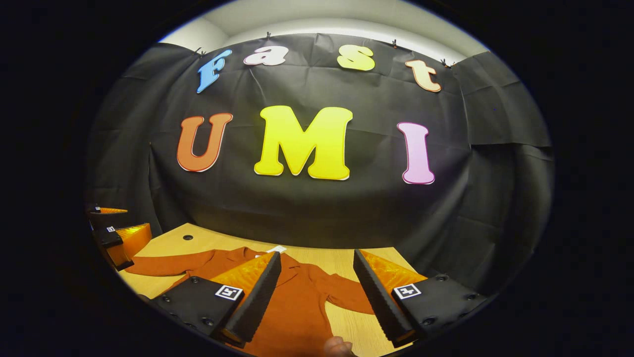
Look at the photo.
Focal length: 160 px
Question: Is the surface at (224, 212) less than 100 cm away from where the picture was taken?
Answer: yes

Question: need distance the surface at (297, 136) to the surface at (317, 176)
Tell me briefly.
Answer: Close to 18.4 cm.

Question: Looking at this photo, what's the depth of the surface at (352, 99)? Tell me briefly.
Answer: Maybe 59.4 cm.

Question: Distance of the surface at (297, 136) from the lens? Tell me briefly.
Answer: About 56.8 cm.

